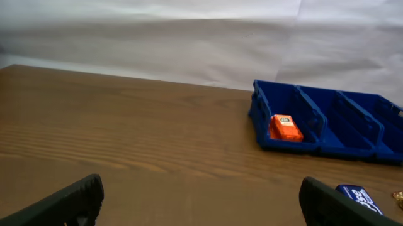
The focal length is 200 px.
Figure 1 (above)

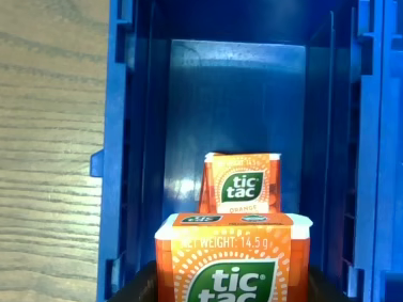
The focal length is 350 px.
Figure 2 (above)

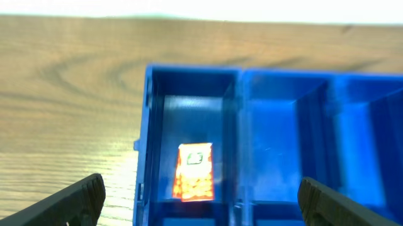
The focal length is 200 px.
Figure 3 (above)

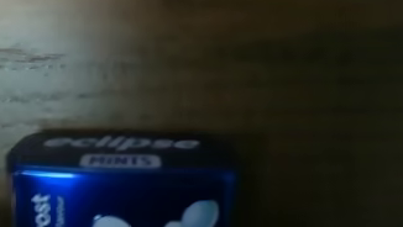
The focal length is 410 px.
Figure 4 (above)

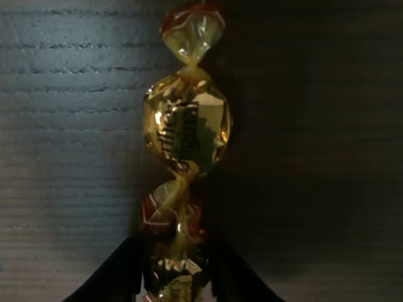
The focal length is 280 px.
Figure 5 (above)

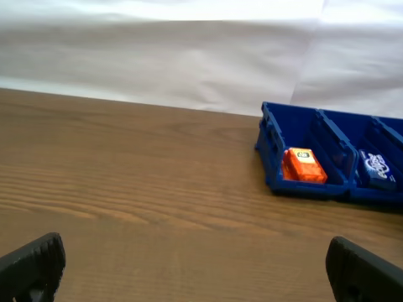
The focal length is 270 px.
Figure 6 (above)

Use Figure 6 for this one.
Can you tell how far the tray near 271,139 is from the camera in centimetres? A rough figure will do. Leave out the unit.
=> 41
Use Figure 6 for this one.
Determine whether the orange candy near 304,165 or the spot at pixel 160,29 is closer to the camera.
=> orange candy near 304,165
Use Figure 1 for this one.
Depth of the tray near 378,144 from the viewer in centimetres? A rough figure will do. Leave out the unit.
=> 35
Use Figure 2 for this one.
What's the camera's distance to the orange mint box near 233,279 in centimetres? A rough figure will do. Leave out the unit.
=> 7
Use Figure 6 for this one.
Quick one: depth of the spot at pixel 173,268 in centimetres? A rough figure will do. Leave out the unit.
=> 27
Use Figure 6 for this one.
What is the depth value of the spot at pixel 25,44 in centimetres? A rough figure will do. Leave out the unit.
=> 54
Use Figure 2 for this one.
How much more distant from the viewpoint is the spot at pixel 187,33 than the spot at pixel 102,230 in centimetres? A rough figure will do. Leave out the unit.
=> 8
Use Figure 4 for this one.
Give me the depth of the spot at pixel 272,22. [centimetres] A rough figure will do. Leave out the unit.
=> 8
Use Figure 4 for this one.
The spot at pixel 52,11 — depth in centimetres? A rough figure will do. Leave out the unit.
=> 7
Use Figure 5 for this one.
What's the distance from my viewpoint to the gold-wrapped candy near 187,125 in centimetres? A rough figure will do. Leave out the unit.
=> 6
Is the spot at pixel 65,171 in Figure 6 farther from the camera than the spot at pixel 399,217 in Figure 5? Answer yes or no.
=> yes
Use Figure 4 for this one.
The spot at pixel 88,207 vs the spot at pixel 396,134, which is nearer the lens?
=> spot at pixel 88,207
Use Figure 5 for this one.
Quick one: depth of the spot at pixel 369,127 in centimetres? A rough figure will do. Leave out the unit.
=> 8
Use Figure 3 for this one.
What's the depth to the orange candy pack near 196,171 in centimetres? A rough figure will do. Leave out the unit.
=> 22
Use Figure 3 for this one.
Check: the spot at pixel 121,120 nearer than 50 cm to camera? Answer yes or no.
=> yes
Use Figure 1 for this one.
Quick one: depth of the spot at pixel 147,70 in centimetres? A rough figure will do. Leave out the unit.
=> 60
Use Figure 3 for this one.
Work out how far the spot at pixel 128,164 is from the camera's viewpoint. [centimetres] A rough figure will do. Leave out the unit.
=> 26
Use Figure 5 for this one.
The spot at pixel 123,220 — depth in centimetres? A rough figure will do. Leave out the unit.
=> 9
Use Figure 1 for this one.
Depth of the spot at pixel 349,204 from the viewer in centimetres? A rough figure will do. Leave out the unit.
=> 7
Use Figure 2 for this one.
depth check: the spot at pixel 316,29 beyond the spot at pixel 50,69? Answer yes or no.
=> no
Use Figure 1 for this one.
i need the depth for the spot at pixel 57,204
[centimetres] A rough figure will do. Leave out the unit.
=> 7
